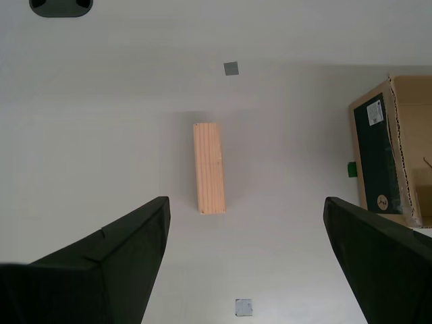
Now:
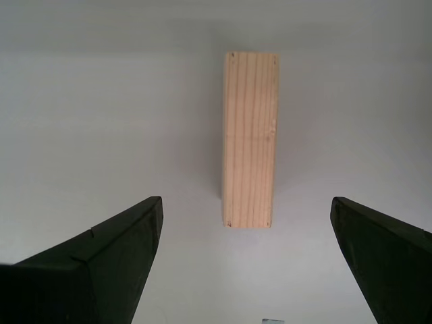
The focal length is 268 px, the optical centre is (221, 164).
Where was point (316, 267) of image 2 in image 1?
[265, 253]
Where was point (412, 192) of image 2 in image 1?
[314, 195]
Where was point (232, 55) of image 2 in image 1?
[196, 125]
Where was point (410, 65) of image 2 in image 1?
[294, 126]
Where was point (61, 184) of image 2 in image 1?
[96, 210]
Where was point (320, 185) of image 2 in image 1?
[258, 196]
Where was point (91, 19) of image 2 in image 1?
[120, 115]
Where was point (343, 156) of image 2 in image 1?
[268, 178]
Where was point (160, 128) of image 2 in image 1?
[159, 170]
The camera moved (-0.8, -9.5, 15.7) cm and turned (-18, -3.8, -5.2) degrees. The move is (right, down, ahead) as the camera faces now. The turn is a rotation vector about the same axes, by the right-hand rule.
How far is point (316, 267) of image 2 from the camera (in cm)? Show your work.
Same point in image 1: (265, 253)
Lens distortion: small
Without the rotation = (265, 253) rotated by (18, 3.8, 5.2) degrees = (277, 171)
Parallax in y = 171 - 267 = -96 px
Pixels from centre = 171 - 164 = 7 px
Depth = (focal length × move down - pixels from centre × move ahead) / parallax = (268 × (-9.5) - 7 × 15.7) / (-96) = (-2546 - 109.9) / (-96) = -2655.9 / (-96) = 27.7 cm
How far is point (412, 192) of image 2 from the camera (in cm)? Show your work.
Same point in image 1: (314, 195)
Lens distortion: small
Without the rotation = (314, 195) rotated by (18, 3.8, 5.2) degrees = (336, 119)
Parallax in x = 336 - 412 = -76 px
Pixels from centre = 336 - 221 = 115 px
Depth = (focal length × move right - pixels from centre × move ahead) / parallax = (268 × (-0.8) - 115 × 15.7) / (-76) = (-214.4 - 1805.5) / (-76) = -2019.9 / (-76) = 26.6 cm
